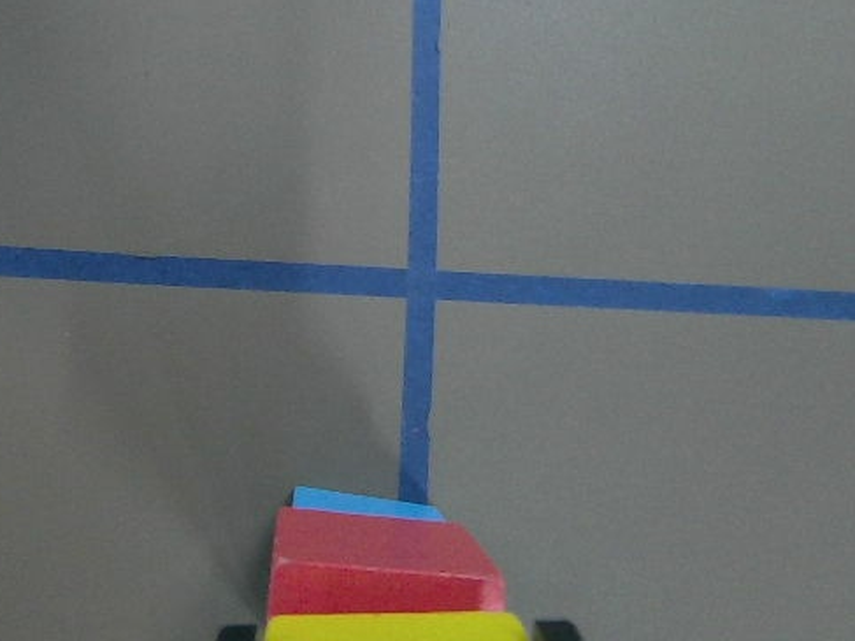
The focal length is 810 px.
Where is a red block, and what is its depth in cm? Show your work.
Location: (341, 562)
Edge pixels: (273, 561), (490, 561)
Apparent size = 490 - 273 = 217 px
Actual size: about 5.2 cm
Distance = focal length * actual size / apparent size = 810 * 5.2 / 217 = 19.4 cm
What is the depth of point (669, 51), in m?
0.289
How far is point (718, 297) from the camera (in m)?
0.282
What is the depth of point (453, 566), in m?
0.188
